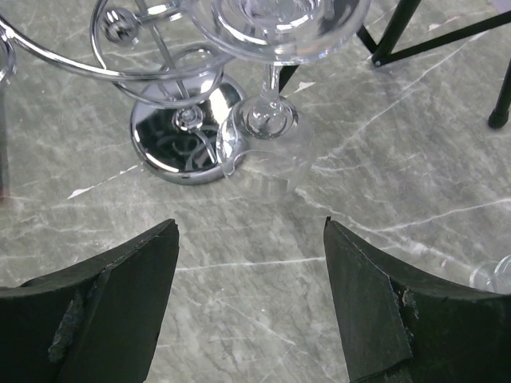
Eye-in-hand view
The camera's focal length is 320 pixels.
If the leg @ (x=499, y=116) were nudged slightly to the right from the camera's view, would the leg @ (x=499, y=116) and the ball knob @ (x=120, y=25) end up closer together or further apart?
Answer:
further apart
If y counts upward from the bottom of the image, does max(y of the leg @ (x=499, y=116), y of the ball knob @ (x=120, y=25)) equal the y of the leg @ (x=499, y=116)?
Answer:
no
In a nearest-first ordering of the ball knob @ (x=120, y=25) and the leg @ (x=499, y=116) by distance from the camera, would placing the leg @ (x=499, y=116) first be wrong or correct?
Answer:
wrong
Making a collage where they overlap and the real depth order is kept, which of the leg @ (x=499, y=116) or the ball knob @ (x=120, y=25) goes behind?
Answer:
the leg
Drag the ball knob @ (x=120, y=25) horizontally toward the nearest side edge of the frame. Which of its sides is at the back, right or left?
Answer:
right
